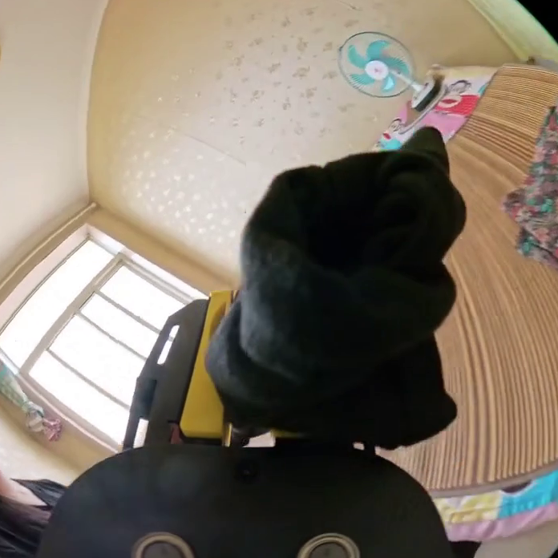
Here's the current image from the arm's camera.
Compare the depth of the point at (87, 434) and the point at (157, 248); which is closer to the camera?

point at (87, 434)

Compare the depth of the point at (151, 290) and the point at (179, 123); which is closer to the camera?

point at (179, 123)

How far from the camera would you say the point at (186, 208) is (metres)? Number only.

2.14

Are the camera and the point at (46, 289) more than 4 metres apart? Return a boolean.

False

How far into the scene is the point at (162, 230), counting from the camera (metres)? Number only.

2.42

